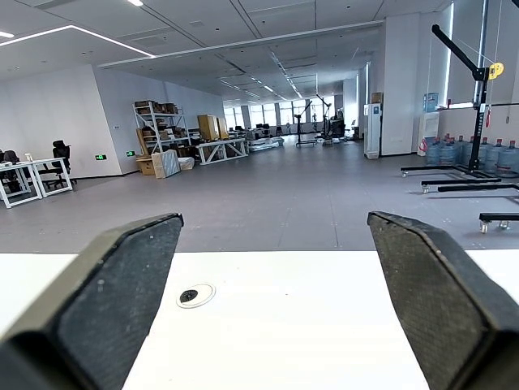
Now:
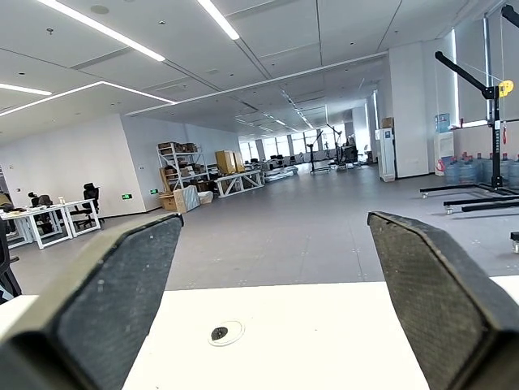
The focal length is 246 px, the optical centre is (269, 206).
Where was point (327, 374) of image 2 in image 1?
[296, 337]
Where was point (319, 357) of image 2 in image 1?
[289, 321]
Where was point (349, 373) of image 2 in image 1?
[318, 337]
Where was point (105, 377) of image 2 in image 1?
on the gripper
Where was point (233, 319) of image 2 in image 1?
[205, 283]
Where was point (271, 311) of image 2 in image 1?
[244, 276]
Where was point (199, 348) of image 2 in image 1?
[167, 311]
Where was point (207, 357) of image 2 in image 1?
[174, 319]
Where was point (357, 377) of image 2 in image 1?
[325, 341]
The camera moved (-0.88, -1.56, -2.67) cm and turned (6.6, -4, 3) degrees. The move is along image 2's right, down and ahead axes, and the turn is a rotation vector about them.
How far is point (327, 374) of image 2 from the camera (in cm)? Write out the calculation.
Same point in image 1: (296, 337)
Lens distortion: small
Corrected for the turn = (296, 337) rotated by (-6.6, 4, -3) degrees = (324, 376)
Shift in x = 324 - 327 = -3 px, too small to triangulate
Depth by eye: about 29.8 cm
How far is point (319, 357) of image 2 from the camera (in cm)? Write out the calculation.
Same point in image 1: (289, 321)
Lens distortion: small
Corrected for the turn = (289, 321) rotated by (-6.6, 4, -3) degrees = (316, 357)
Shift in x = 316 - 319 = -3 px, too small to triangulate
Depth by eye: about 32.4 cm
